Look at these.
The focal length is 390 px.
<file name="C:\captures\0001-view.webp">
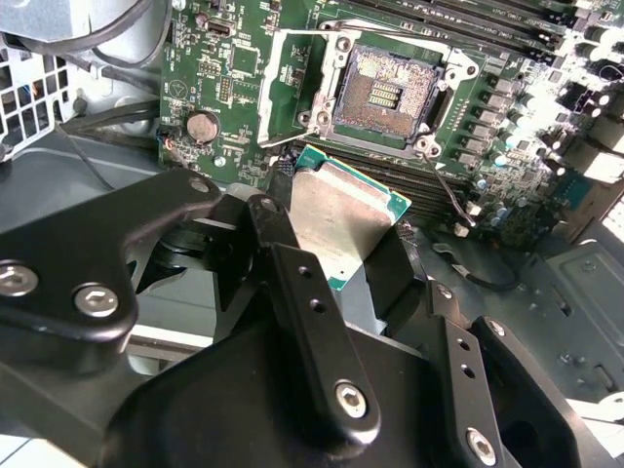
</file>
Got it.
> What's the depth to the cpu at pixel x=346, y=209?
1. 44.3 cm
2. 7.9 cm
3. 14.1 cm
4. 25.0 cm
3. 14.1 cm
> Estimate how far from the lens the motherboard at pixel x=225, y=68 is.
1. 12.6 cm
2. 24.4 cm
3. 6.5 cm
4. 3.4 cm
2. 24.4 cm
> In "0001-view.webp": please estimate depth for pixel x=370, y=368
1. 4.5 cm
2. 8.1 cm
2. 8.1 cm
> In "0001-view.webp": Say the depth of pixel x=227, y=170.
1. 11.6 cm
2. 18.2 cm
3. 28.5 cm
3. 28.5 cm
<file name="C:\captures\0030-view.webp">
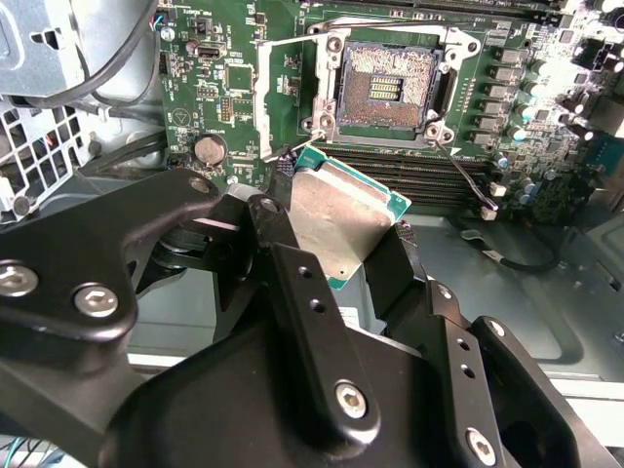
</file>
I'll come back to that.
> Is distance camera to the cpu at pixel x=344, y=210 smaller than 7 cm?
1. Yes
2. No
2. No
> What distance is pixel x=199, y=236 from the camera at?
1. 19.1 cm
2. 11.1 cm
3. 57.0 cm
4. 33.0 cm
2. 11.1 cm
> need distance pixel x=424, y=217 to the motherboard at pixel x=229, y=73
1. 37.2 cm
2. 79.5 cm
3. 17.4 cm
3. 17.4 cm
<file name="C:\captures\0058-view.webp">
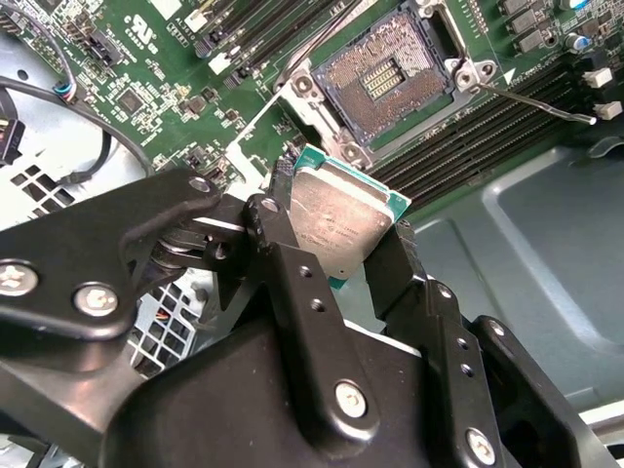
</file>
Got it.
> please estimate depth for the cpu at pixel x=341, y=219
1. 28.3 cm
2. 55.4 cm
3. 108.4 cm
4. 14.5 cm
4. 14.5 cm
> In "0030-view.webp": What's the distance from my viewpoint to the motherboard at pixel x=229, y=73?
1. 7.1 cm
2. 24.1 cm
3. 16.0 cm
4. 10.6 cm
2. 24.1 cm
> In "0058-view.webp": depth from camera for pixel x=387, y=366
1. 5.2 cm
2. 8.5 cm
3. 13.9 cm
2. 8.5 cm
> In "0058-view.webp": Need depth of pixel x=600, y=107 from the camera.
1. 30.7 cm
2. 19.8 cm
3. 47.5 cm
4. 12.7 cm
2. 19.8 cm
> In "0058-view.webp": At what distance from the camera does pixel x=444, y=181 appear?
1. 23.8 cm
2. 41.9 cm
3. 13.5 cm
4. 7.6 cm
1. 23.8 cm
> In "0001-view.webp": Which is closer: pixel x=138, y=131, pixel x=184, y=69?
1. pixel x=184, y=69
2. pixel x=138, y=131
1. pixel x=184, y=69
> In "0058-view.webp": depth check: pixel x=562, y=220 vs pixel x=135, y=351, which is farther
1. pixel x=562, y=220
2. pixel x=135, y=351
2. pixel x=135, y=351
